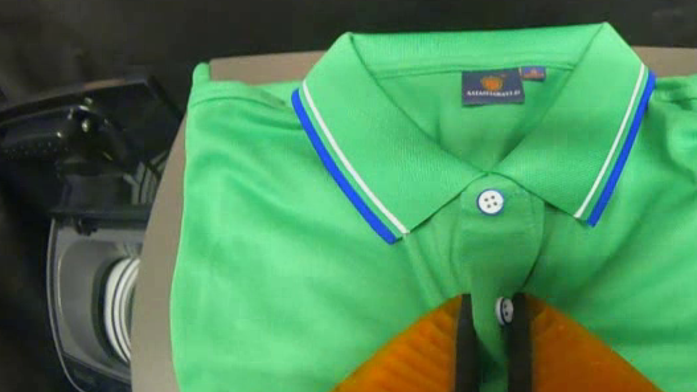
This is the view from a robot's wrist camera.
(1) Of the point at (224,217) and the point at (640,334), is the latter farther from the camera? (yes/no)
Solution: No.
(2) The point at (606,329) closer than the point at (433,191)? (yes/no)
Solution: Yes.
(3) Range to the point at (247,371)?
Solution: Roughly 164 millimetres.
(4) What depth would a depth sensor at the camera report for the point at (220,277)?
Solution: Roughly 181 millimetres.
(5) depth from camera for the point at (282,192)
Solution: Roughly 185 millimetres.
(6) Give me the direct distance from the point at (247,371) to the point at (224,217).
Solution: Roughly 77 millimetres.
